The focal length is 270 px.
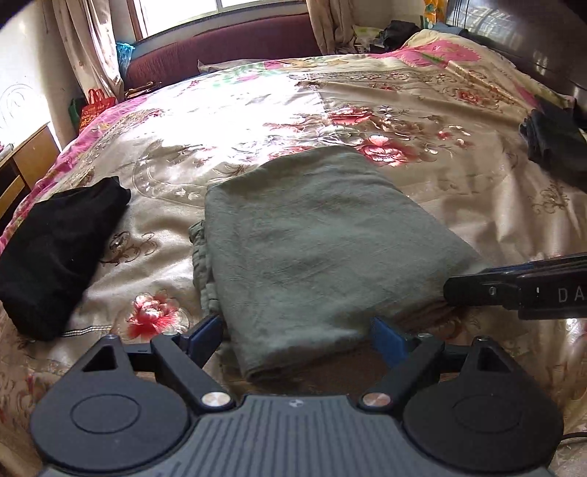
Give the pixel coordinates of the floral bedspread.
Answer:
[440,191]

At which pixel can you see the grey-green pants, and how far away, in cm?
(312, 241), 20.7 cm

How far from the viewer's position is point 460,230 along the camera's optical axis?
24.6 cm

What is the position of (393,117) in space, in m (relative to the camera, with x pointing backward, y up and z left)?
(-0.457, 0.267, -0.189)

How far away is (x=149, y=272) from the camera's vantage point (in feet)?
0.84

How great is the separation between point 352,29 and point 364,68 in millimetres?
1484

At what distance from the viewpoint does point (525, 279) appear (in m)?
0.09

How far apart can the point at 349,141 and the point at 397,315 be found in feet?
1.07

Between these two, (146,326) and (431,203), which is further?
(431,203)

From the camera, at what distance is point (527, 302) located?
0.09 m

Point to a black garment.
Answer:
(55, 252)

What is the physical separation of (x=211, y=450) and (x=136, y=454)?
0.053 ft

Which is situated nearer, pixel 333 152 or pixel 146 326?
pixel 146 326

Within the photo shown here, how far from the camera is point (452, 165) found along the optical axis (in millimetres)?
332

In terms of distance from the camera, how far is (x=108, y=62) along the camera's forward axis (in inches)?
55.31

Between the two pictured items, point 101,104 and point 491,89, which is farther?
point 101,104

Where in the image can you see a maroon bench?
(219, 51)

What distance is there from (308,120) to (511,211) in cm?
38.2

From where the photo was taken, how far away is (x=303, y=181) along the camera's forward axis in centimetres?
26.6

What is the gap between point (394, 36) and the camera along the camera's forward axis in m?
1.17

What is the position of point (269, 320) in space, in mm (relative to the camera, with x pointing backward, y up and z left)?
(-157, -38, 15)
